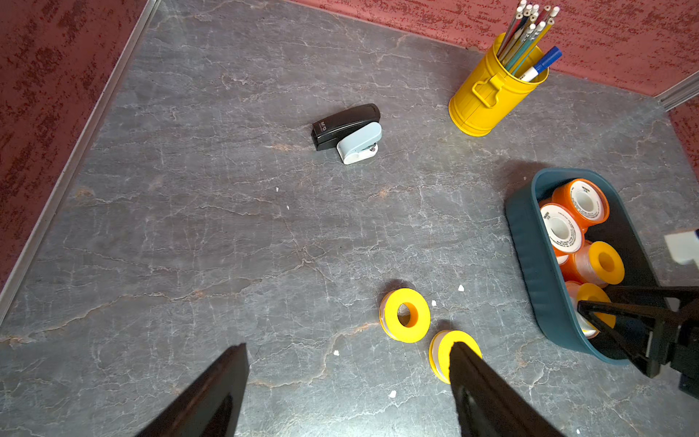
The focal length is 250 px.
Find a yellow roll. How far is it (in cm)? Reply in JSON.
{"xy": [411, 333], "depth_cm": 29.1}
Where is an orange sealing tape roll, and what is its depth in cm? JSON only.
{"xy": [581, 196], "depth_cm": 38.7}
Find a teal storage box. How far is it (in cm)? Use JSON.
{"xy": [554, 313], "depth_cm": 31.6}
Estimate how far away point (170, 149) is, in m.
0.330
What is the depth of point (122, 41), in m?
0.416
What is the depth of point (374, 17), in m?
0.511
